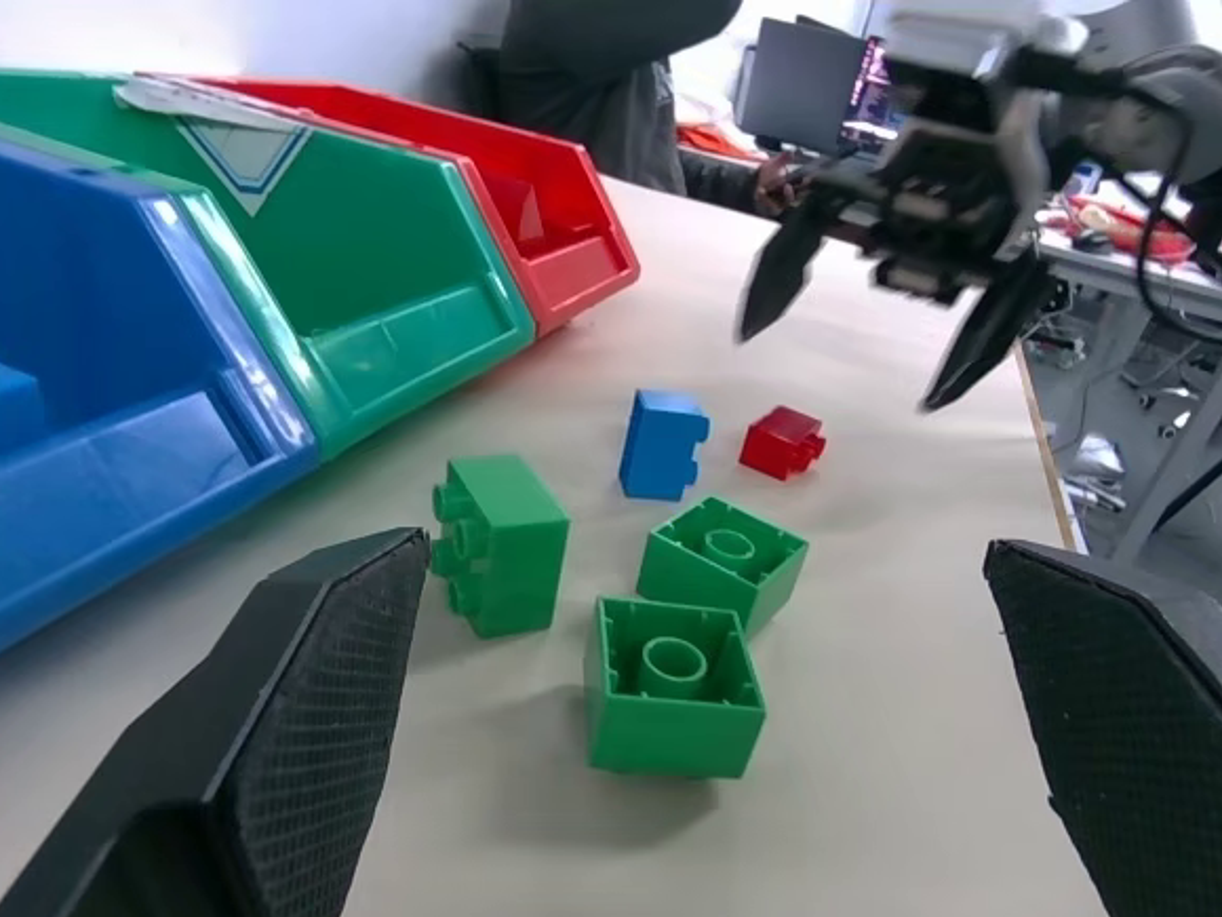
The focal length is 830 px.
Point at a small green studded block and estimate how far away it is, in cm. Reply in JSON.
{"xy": [498, 553], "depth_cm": 18.4}
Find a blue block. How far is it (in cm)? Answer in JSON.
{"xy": [666, 426], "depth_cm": 25.9}
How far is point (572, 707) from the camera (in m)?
0.180
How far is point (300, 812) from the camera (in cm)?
6.6
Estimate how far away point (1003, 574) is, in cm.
10.0
